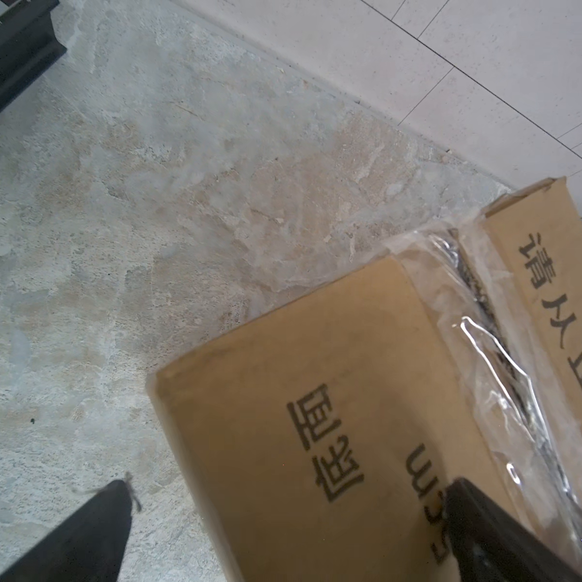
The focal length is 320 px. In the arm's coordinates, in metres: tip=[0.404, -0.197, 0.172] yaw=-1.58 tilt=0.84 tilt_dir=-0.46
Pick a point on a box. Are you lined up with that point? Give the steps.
Box: pixel (384, 391)
Going straight down, the gripper lands at: (284, 497)
Offset right in the image ≈ 0.017 m
Offset up in the image ≈ 0.027 m
Image right, in the arm's axes = (cos(yaw), sin(yaw)) = (cos(-1.58), sin(-1.58)) = (-0.009, -1.000)
Image up, in the arm's axes = (-sin(yaw), cos(yaw)) = (1.000, -0.009)
Move = offset right × image right + offset up × image up = 0.017 × (-0.009, -1.000) + 0.027 × (1.000, -0.009) = (0.027, -0.017) m
New position = tip + move = (0.404, -0.197) + (0.027, -0.017) = (0.431, -0.214) m
Distance to move = √(0.027² + (-0.017)²) = 0.032 m
Lined up (within 0.02 m)? 0.032 ≥ 0.02, so no
